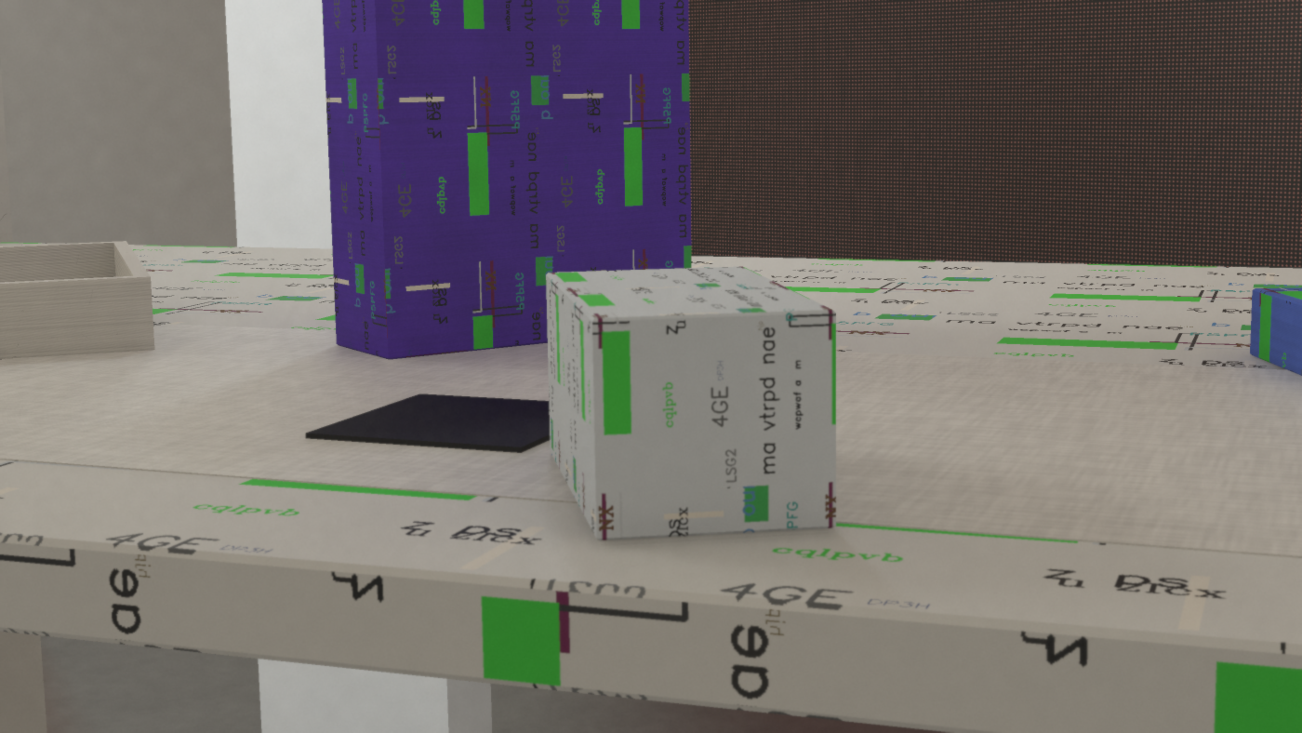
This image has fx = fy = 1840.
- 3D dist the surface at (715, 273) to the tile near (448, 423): 0.129 meters
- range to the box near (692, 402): 0.510 meters
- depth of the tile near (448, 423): 0.679 meters
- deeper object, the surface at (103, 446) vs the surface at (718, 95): the surface at (718, 95)
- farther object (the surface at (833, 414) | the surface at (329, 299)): the surface at (329, 299)
